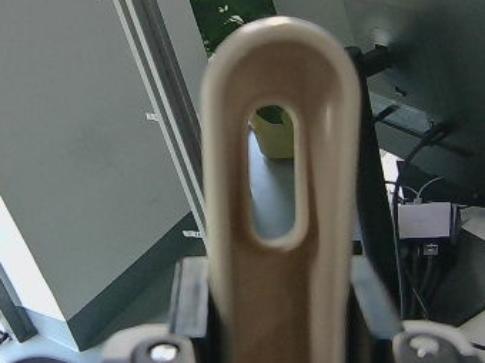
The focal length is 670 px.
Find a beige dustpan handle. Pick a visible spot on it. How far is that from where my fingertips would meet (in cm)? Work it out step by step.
Where the fingertips would meet: at (277, 287), depth ≈ 15.9 cm
Beige dustpan handle: at (280, 292), depth ≈ 14.2 cm
Forward = object depth - fingertip depth = 14.2 - 15.9 = -1.7 cm
Right of the fingertips ≈ -0.1 cm
Down from the fingertips ≈ -0.3 cm
Total distance = √(forward² + right² + down²) = √((-1.7)² + (-0.1)² + (-0.3)²) = 1.7 cm
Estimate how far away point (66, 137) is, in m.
1.889
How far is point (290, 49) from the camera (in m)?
0.128
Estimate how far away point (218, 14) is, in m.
2.374
